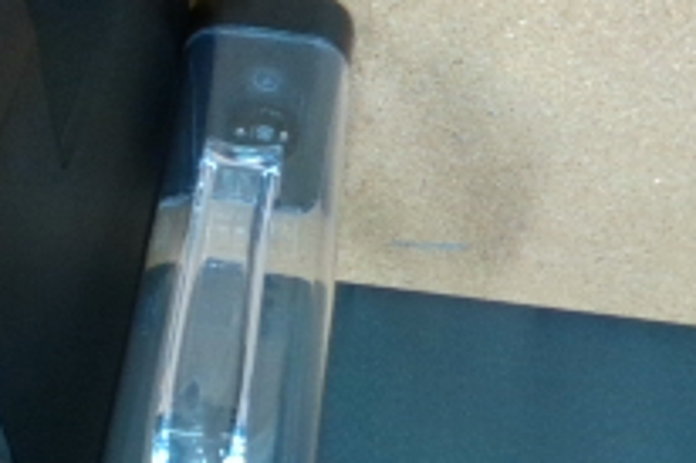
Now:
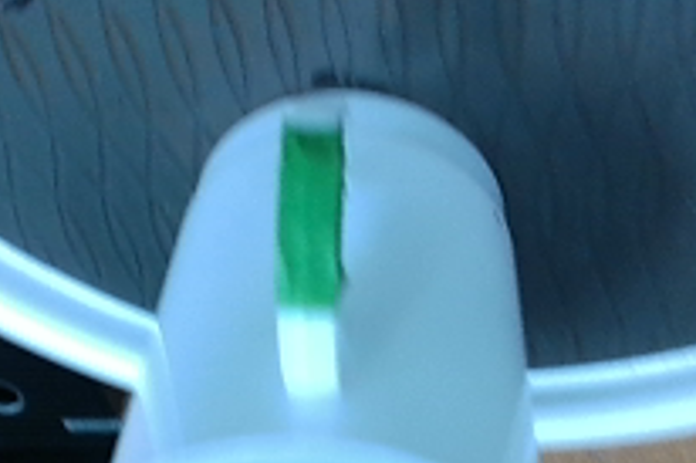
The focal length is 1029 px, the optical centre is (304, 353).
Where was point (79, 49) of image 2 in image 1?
out of view
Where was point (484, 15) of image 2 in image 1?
out of view
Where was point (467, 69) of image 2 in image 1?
out of view
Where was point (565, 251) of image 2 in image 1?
out of view
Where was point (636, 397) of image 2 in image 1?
out of view
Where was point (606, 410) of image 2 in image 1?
out of view
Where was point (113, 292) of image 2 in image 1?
out of view
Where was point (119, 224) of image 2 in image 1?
out of view
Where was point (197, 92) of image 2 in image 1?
out of view
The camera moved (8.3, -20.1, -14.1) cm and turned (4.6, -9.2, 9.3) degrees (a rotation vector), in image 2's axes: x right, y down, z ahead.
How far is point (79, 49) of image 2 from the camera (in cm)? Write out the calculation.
In image 1: out of view, so can't triangulate
Depth by eye ≈ 19.1 cm
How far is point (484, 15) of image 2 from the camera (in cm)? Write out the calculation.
In image 1: out of view, so can't triangulate
Depth by eye ≈ 17.8 cm
